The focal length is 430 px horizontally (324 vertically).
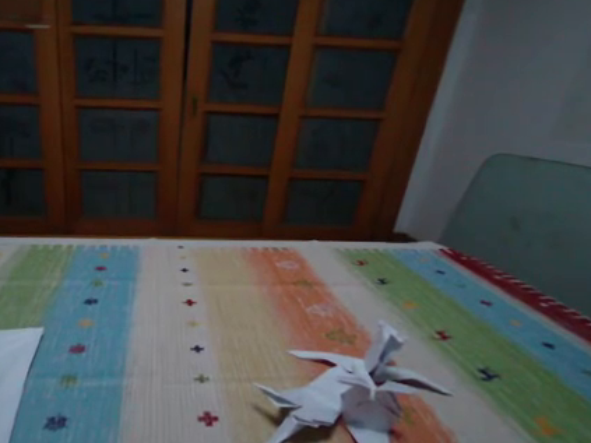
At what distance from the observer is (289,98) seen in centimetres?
219.7

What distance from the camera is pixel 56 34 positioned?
1.70m

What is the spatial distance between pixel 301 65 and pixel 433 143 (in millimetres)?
907

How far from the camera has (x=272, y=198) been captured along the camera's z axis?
2537mm

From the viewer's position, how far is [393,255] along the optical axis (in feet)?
3.20

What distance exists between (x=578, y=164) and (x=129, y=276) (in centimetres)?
172.5

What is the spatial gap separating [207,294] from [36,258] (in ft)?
1.08

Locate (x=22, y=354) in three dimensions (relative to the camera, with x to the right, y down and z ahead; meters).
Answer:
(-0.323, 0.214, 0.476)

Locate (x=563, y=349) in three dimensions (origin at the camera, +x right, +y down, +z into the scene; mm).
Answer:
(352, 230, 725)

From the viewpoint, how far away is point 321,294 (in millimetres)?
758

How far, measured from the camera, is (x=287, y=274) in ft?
2.68

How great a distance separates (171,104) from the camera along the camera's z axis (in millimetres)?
1989

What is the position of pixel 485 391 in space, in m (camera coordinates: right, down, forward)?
(0.208, 0.258, 0.594)

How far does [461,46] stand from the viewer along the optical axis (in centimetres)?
220.3

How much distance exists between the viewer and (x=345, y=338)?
25.28 inches
